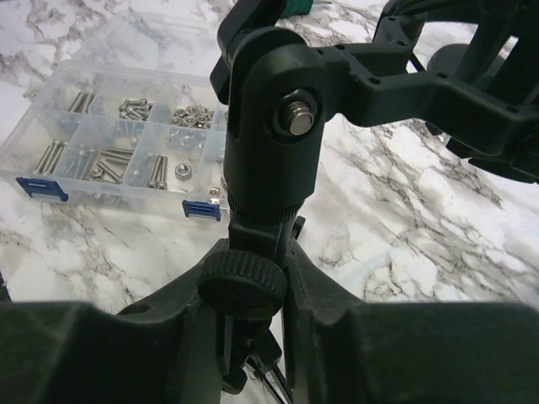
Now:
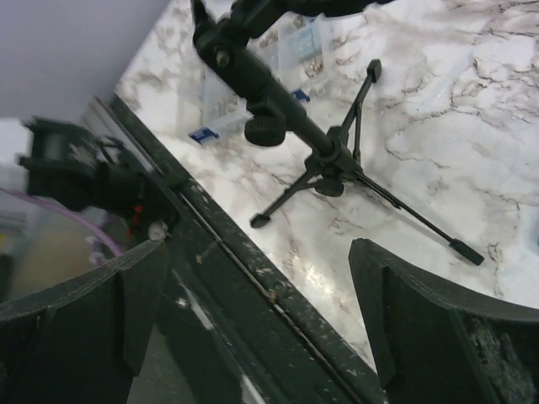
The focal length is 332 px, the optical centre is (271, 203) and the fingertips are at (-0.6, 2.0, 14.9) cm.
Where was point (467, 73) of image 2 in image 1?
[382, 272]
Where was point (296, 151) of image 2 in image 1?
[171, 269]
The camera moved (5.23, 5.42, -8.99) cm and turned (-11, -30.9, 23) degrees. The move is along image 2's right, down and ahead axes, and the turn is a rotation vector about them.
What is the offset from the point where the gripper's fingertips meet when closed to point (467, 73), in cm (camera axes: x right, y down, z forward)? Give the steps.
In image 1: (382, 272)
Lens distortion: small
Corrected for the turn = (382, 272) rotated by (11, 30.9, -23) degrees = (666, 106)
Shift in x = 666 − 467 = 199 px
Pixels from centre = 666 − 271 = 395 px
Depth = (focal length × move right − pixels from centre × move ahead) / shift = (332 × 5.23 − 395 × (-8.99)) / 199 = (1736.36 − (-3551.05)) / 199 = 5287.41 / 199 = 26.6 cm
Right of the camera ≈ 16.0 cm
Down from the camera ≈ -10.6 cm
From the fingertips = (right, down, depth) − fingertips = (16.0, -10.6, 26.6) − (-0.6, 2.0, 14.9) = (16.6, -12.6, 11.7) cm
Is that point where the fingertips would close? no
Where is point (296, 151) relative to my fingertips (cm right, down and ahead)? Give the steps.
In image 1: (171, 269)
Lens distortion: small
Corrected for the turn = (171, 269) rotated by (11, 30.9, -23) degrees = (371, 202)
Shift in x = 371 − 296 = 75 px
Pixels from centre = 371 − 271 = 100 px
Depth = (focal length × move right − pixels from centre × move ahead) / shift = (332 × 5.23 − 100 × (-8.99)) / 75 = (1736.36 − (-899)) / 75 = 2635.36 / 75 = 35.1 cm
Right of the camera = (x − centre x) × depth / focal length = (296 − 271) × 35.1 / 332 = 2.6 cm
Down from the camera = (y − centre y) × depth / focal length = (151 − 203) × 35.1 / 332 = -5.5 cm
From the fingertips = (right, down, depth) − fingertips = (2.6, -5.5, 35.1) − (-0.6, 2.0, 14.9) = (3.2, -7.5, 20.2) cm
Is that point where the fingertips would close? no
